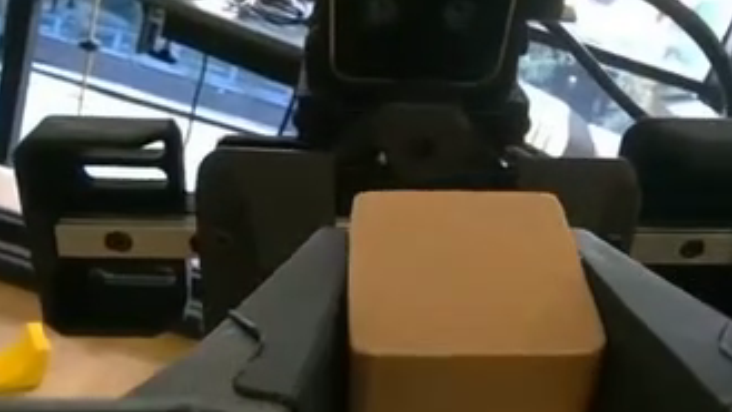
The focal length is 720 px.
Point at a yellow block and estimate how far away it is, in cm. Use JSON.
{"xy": [7, 370], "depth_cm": 45.9}
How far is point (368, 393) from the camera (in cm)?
8.0
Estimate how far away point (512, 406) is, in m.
0.083
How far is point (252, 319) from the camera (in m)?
0.074
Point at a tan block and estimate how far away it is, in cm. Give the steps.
Pixel: (477, 330)
Edges: (352, 363), (597, 363)
Size in pixels = 597 - 352 = 245 px
True size ~ 2.8 cm
Depth = focal length * true size / size in pixels = 720 * 2.8 / 245 = 8.2 cm
